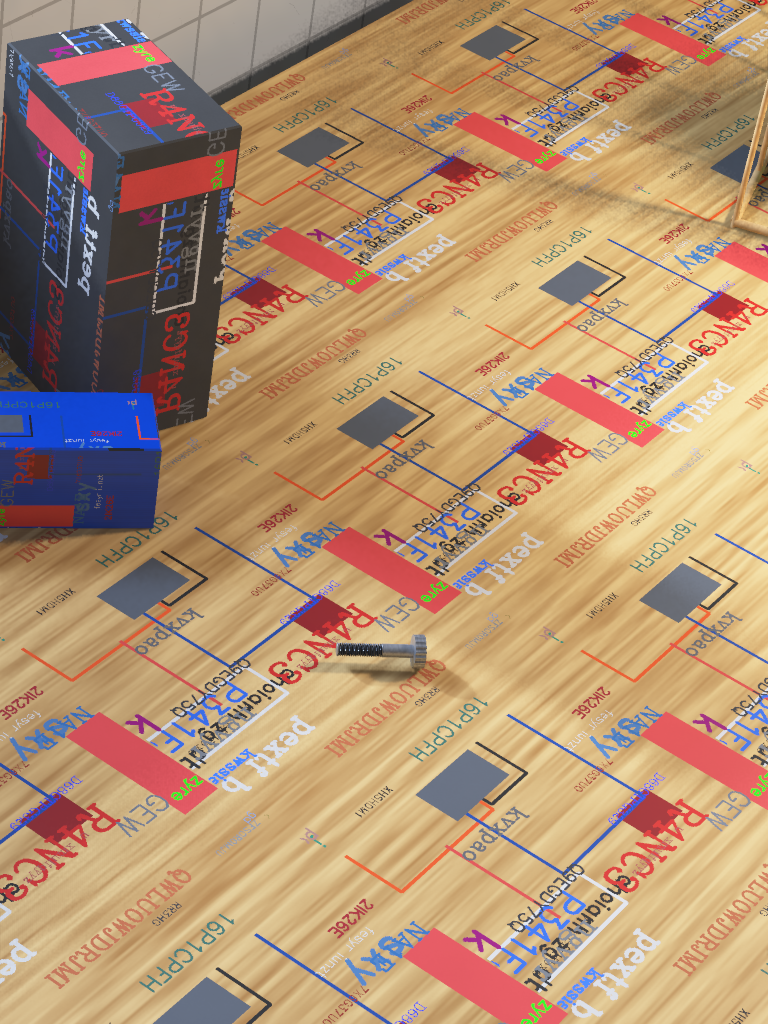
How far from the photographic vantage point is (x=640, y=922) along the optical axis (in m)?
1.108

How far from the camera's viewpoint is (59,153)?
123.6 cm

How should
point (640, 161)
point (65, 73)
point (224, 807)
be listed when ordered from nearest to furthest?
1. point (224, 807)
2. point (65, 73)
3. point (640, 161)

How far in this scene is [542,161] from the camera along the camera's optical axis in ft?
5.054

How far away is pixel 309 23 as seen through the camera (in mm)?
1656

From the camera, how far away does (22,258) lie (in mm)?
1296

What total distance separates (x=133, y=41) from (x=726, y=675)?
0.384 m

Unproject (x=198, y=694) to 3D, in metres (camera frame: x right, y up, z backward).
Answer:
(-0.077, -0.075, -1.175)

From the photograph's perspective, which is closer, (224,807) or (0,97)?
(224,807)

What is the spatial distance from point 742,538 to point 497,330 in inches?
7.14

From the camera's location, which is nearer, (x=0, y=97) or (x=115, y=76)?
(x=115, y=76)

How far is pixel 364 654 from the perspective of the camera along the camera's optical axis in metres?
1.198

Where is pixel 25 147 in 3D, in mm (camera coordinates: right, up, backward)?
(-159, 162, -1263)

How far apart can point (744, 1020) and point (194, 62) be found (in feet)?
2.322

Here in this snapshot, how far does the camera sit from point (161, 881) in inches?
42.93

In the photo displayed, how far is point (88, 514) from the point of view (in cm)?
124.2

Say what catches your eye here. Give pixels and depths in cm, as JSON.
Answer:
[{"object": "box", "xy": [113, 218], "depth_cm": 121.2}]

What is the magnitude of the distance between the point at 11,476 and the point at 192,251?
12.8 centimetres
